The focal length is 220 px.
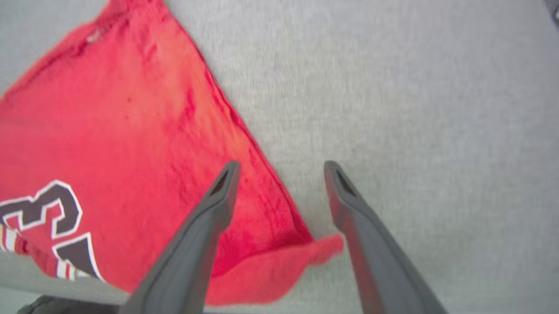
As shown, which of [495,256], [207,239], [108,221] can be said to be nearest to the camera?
[207,239]

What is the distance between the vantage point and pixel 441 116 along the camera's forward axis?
6.24 inches

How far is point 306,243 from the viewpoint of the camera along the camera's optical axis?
15.3 cm

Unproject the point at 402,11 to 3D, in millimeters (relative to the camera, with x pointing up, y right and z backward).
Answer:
(126, 110, -184)

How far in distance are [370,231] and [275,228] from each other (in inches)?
3.85

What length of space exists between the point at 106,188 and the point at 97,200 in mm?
13

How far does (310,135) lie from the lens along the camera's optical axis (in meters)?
0.17

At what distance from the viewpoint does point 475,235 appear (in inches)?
5.54

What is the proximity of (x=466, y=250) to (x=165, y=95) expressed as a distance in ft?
0.85

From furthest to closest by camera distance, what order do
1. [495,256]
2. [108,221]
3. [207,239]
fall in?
1. [108,221]
2. [495,256]
3. [207,239]

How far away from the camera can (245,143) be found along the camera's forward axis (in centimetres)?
17.0

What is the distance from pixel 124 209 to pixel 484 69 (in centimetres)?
31.2

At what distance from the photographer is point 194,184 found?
0.17 metres

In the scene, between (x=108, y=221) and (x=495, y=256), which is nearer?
(x=495, y=256)

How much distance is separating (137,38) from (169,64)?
50 millimetres

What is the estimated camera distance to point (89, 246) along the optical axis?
0.550 feet

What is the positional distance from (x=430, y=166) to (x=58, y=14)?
41.1 centimetres

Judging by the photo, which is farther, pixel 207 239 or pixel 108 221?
pixel 108 221

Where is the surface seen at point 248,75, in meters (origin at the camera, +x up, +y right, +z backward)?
(0.067, -0.025, -0.181)

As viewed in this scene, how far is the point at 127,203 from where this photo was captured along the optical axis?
0.17 metres

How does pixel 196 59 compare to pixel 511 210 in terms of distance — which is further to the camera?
pixel 196 59

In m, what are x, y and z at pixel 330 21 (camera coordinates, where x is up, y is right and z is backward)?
(0.117, 0.046, -0.186)

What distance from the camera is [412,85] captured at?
6.59 inches
